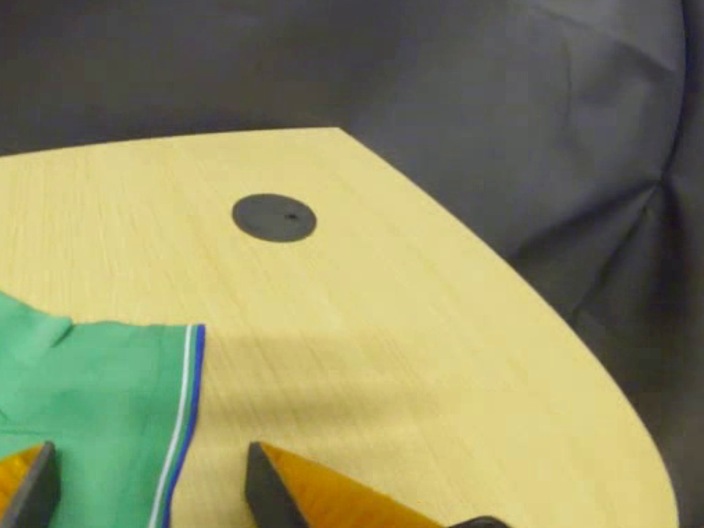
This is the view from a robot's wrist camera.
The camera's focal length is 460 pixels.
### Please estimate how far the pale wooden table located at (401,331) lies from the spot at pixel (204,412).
0.107 meters

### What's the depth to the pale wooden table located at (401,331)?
0.221 meters

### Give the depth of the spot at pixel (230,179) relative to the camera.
0.295 meters

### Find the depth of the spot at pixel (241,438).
0.151 meters

